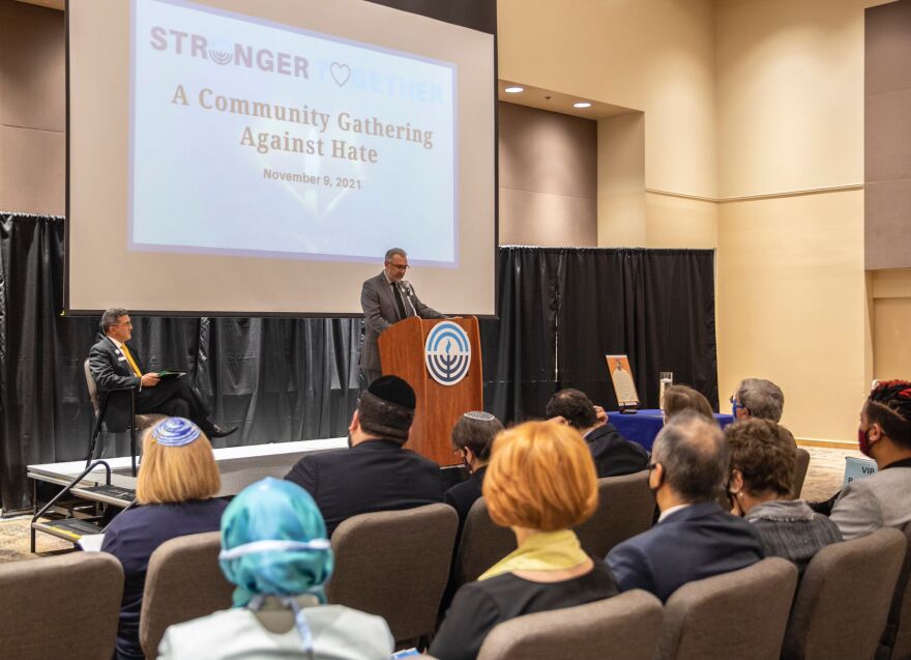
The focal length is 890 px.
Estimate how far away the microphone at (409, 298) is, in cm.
582.8
